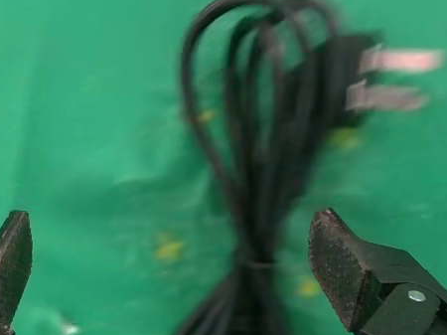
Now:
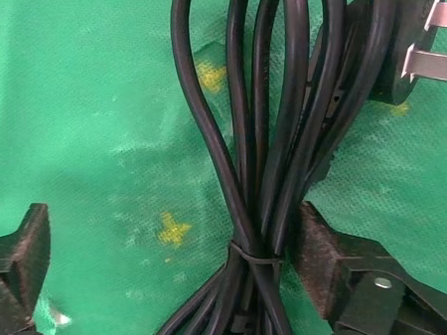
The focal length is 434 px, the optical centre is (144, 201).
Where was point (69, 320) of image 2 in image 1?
[76, 329]
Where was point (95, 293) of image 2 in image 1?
[98, 305]
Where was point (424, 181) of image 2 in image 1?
[371, 203]
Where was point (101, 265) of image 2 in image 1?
[104, 280]
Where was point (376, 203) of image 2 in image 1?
hidden
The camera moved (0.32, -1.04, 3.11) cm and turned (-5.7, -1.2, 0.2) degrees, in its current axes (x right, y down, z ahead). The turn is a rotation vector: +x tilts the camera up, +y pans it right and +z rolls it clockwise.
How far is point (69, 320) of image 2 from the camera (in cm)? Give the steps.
In image 1: (76, 329)
Lens distortion: small
Without the rotation = (76, 329) rotated by (5.7, 1.2, -0.2) degrees = (87, 283)
Shift in y = 283 - 320 = -37 px
Pixels from centre = 283 - 201 = 82 px
Depth = (focal length × move down - pixels from centre × move ahead) / shift = (434 × (-1.04) - 82 × 3.11) / (-37) = (-451.36 - 255.02) / (-37) = -706.38 / (-37) = 19.1 cm
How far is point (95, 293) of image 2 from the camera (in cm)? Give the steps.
In image 1: (98, 305)
Lens distortion: small
Without the rotation = (98, 305) rotated by (5.7, 1.2, -0.2) degrees = (108, 260)
Shift in y = 260 - 293 = -33 px
Pixels from centre = 260 - 201 = 59 px
Depth = (focal length × move down - pixels from centre × move ahead) / shift = (434 × (-1.04) - 59 × 3.11) / (-33) = (-451.36 - 183.49) / (-33) = -634.85 / (-33) = 19.2 cm
